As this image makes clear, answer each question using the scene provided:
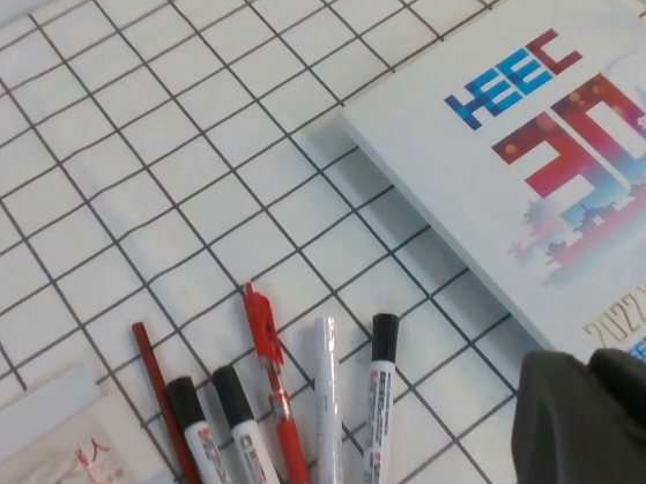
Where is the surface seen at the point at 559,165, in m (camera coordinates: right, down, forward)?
(0.151, -0.049, 0.455)

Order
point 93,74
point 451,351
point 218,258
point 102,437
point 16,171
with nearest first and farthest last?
point 102,437
point 451,351
point 218,258
point 16,171
point 93,74

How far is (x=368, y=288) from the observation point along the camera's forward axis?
45.4 cm

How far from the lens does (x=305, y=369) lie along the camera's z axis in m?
0.43

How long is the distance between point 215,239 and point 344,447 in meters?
0.16

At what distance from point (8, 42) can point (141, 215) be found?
193 mm

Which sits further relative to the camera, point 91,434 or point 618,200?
point 618,200

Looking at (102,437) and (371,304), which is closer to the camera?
(102,437)

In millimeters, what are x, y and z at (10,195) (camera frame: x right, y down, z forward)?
(-218, -32, 490)

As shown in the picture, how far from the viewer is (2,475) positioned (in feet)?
1.30

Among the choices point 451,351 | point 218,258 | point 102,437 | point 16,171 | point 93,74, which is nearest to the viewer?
point 102,437

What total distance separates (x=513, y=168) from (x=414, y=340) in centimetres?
12.8

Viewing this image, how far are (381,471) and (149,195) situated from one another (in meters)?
0.24

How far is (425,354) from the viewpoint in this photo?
43.4 centimetres

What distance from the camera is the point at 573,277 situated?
1.388 ft

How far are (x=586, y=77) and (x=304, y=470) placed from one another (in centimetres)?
31.7

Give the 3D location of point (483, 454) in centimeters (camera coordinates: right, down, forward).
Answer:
(9.3, 12.3, 40.7)

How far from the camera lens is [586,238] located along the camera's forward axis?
0.43 m

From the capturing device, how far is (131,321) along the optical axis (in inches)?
17.64

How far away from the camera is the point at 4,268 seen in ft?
1.53

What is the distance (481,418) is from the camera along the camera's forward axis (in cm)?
41.6

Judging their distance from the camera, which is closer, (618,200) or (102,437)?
(102,437)

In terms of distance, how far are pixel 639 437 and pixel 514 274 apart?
349 millimetres
